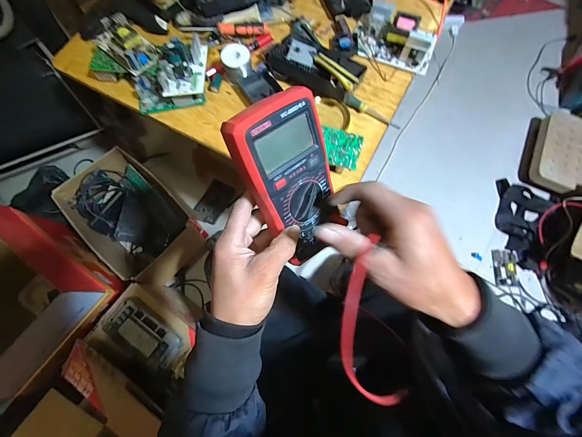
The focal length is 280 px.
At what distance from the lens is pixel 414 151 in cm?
114.5

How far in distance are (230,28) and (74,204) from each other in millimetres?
713

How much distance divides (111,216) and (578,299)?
5.046 feet

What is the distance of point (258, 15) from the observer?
562 millimetres

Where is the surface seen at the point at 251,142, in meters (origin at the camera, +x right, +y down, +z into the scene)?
(-0.034, -0.066, 0.238)

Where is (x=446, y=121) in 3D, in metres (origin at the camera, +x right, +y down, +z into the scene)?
(0.651, -0.406, 1.160)

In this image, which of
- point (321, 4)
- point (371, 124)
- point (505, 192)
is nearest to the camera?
point (371, 124)

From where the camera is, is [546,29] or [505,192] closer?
[505,192]

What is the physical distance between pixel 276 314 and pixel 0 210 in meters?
0.739

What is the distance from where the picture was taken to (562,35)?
1195 mm

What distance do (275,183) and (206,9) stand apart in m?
0.478

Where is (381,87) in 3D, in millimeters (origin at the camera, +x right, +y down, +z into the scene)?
(176, -257, 540)

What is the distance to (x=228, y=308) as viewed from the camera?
0.879ft

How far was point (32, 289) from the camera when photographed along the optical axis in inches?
36.09

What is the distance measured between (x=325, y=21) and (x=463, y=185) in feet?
2.747

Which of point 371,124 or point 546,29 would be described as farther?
point 546,29

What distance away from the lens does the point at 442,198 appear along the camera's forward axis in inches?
41.75

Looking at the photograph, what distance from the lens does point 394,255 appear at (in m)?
0.234

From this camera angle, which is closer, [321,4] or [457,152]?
[321,4]

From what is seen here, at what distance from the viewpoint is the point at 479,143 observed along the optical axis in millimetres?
1126

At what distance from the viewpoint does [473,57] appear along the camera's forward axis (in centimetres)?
118.8

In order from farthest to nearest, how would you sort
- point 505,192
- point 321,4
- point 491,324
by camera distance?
1. point 505,192
2. point 321,4
3. point 491,324

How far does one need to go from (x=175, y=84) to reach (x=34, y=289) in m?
0.901
